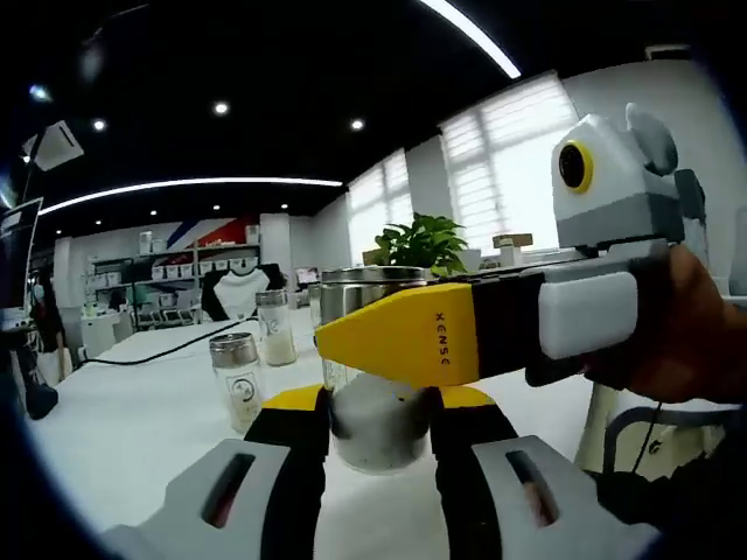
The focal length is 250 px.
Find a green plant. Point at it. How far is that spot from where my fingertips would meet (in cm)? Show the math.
Where the fingertips would meet: at (376, 372), depth ≈ 12.4 cm
Green plant: at (428, 244), depth ≈ 91.8 cm
Forward = object depth - fingertip depth = 91.8 - 12.4 = 79.4 cm
Right of the fingertips ≈ 18.4 cm
Down from the fingertips ≈ -17.7 cm
Distance = sqrt(forward^2 + right^2 + down^2) = sqrt(79.4^2 + 18.4^2 + (-17.7)^2) = 83.4 cm
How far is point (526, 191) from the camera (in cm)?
195.8
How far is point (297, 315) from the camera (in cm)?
94.6
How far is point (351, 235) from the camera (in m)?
4.461
